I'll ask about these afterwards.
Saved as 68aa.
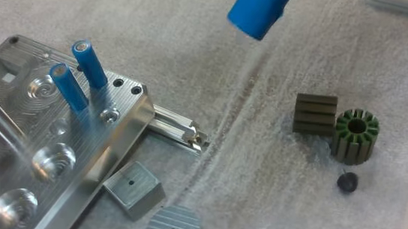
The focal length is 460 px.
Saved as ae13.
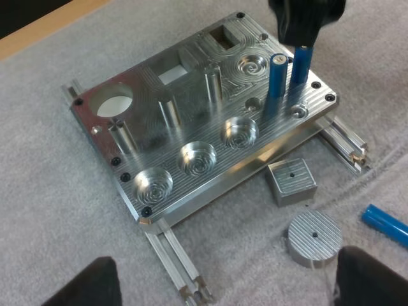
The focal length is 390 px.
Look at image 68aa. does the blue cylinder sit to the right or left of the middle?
left
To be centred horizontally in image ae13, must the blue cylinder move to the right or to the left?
left
